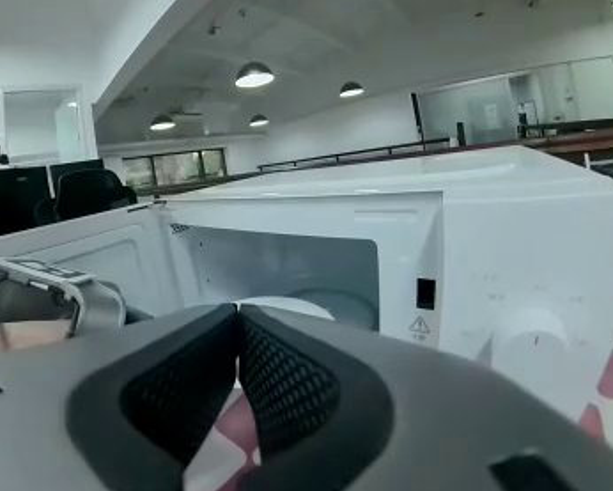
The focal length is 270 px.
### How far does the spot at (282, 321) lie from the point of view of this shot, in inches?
approx. 3.9in

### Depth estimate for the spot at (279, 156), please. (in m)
approx. 5.479m

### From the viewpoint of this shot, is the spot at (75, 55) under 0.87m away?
no

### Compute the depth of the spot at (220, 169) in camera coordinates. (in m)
approx. 5.133m

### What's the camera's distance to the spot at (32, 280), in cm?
approx. 11.9cm

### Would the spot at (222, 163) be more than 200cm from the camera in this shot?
yes

